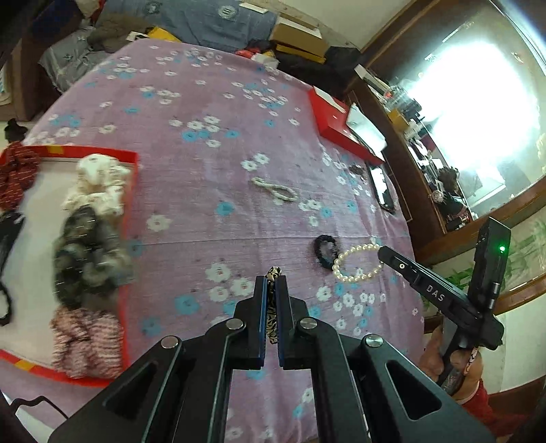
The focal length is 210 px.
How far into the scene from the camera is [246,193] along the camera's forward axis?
301 millimetres

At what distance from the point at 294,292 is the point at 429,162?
73.6 centimetres

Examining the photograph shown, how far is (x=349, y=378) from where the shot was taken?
5.0cm

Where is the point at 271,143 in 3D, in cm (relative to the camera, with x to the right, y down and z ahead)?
(0.0, -15.9, 37.5)

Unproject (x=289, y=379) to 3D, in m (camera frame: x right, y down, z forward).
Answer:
(0.022, 0.192, 0.215)

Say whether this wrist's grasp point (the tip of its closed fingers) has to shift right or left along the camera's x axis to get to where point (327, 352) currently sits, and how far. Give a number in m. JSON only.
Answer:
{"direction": "right", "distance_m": 0.020}

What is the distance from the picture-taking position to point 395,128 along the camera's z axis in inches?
27.37

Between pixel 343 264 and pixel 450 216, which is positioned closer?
pixel 343 264

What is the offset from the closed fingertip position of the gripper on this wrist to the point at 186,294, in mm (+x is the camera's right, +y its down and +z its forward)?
(-92, 38, 77)

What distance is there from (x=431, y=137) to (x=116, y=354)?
123.4 centimetres

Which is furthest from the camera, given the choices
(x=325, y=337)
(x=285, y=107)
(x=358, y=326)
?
(x=285, y=107)

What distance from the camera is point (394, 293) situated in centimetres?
38.1

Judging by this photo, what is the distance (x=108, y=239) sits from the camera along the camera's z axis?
149 millimetres

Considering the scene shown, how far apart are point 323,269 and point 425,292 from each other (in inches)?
7.05

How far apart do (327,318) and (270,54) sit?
1260 mm

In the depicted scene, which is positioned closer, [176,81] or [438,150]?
[176,81]

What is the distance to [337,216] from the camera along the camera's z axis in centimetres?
38.0

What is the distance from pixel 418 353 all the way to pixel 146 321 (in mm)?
568

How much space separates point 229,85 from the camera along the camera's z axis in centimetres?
40.0

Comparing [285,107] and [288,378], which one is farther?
[285,107]

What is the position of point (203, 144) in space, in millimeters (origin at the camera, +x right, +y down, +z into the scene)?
(-107, -131, 299)

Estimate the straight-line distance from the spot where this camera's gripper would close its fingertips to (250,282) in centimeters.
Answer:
12.6

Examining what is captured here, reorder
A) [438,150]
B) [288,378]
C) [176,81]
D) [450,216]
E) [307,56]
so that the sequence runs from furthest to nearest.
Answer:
[307,56] > [438,150] > [450,216] > [176,81] > [288,378]

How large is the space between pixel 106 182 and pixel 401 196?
0.843 meters

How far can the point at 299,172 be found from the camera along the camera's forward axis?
37.7cm

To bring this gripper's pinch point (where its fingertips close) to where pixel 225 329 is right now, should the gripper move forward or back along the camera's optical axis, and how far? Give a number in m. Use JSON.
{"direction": "back", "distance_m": 0.054}

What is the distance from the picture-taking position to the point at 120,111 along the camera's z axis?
0.243 m
